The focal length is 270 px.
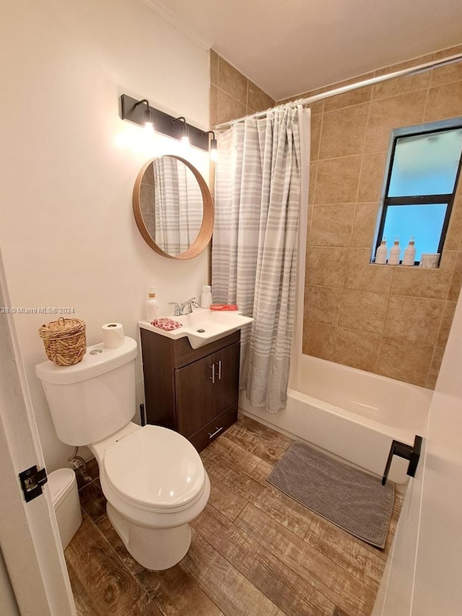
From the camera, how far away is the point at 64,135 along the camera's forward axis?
3.95 feet

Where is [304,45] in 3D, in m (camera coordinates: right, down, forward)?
(0.46, -1.65, 1.70)

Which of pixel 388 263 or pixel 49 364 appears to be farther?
pixel 388 263

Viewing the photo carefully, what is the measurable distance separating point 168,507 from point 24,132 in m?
1.61

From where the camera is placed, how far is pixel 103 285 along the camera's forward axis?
4.75 ft

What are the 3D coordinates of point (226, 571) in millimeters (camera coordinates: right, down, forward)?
(-21, 1140, 1137)

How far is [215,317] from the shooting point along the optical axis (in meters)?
1.88

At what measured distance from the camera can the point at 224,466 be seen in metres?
1.66

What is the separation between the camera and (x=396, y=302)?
6.82 ft

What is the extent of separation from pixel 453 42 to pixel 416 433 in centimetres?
238

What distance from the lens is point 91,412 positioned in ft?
3.97

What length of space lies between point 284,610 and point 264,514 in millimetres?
372

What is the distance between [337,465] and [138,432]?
127 centimetres

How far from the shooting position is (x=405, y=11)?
1.48 m

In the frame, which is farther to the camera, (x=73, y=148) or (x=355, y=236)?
(x=355, y=236)

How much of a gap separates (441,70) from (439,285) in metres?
1.36

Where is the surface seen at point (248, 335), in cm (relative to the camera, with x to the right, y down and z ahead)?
(13, 21, 204)

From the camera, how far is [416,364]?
205 cm

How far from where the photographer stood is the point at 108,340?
4.31ft

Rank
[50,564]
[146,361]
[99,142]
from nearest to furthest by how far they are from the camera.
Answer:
[50,564]
[99,142]
[146,361]

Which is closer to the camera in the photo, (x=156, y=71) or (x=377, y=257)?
(x=156, y=71)

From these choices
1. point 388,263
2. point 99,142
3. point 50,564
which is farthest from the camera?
point 388,263

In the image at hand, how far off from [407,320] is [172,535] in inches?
80.3
